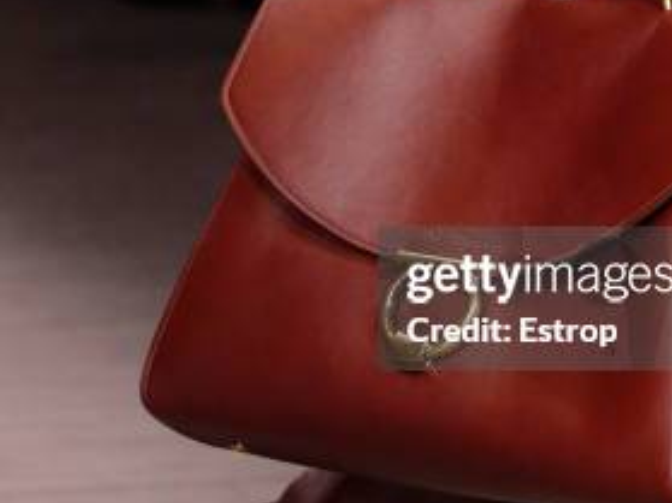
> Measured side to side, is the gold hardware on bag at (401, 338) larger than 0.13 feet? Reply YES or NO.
YES
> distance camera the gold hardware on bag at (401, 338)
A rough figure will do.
8 feet
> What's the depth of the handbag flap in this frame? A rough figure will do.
8 feet
